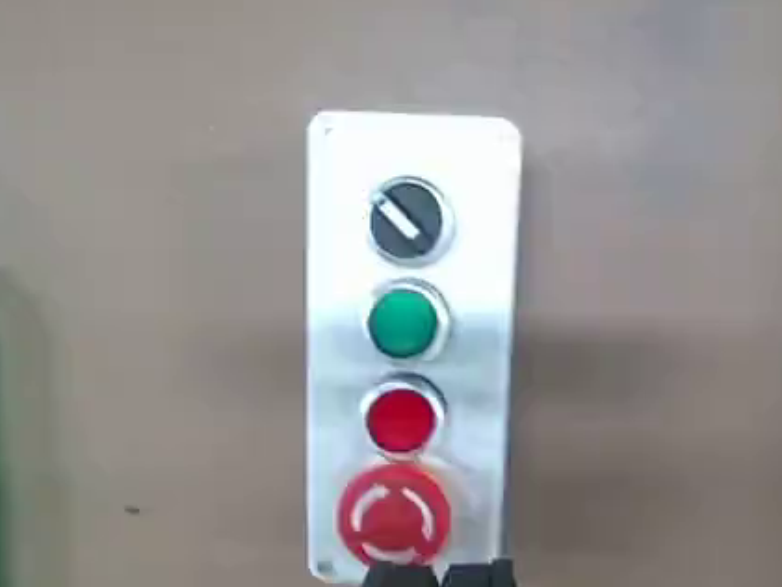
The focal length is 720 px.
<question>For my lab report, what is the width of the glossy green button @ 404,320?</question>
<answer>2.3 cm</answer>
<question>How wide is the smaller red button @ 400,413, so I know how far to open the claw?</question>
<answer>2.5 cm</answer>
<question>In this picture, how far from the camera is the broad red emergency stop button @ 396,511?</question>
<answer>24.2 cm</answer>
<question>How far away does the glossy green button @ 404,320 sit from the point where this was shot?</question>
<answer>23.7 cm</answer>
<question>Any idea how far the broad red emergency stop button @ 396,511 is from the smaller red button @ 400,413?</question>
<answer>3.3 cm</answer>
